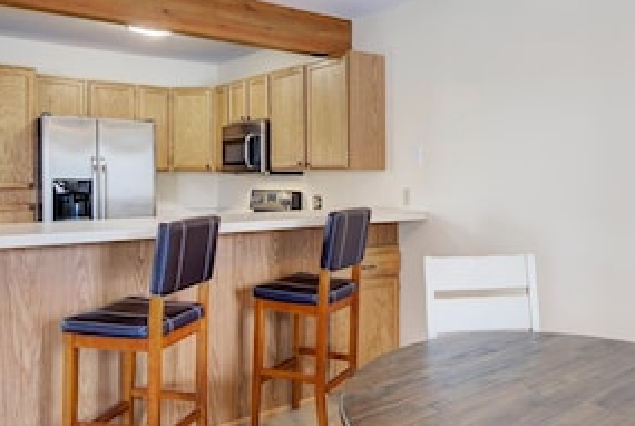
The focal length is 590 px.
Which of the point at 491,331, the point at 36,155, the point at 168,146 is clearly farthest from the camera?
the point at 168,146

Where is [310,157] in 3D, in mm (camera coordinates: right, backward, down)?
(-11, -4123, -391)

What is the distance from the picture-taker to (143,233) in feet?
8.58

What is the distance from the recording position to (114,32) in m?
4.53

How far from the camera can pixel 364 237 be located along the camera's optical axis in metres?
2.97

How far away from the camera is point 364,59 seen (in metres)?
3.77

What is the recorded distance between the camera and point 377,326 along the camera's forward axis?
359 centimetres

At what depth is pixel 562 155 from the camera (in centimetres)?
271

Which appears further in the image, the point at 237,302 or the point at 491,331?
the point at 237,302

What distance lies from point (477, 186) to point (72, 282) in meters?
2.03

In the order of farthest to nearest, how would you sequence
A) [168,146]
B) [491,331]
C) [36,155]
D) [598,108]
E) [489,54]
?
1. [168,146]
2. [36,155]
3. [489,54]
4. [598,108]
5. [491,331]

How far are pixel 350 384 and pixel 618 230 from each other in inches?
66.9

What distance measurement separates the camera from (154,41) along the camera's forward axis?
4.84 meters

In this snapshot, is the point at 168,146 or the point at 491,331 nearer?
the point at 491,331

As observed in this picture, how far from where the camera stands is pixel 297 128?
13.9 feet

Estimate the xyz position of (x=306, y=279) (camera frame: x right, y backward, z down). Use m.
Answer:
(-0.03, -3.03, 0.33)

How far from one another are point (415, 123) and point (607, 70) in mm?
1306

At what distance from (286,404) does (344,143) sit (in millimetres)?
1599

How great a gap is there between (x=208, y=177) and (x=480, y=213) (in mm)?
3283

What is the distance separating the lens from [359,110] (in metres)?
3.76

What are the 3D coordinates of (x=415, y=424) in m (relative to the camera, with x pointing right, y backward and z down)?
(0.20, -1.17, 0.42)

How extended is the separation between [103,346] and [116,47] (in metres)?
3.48
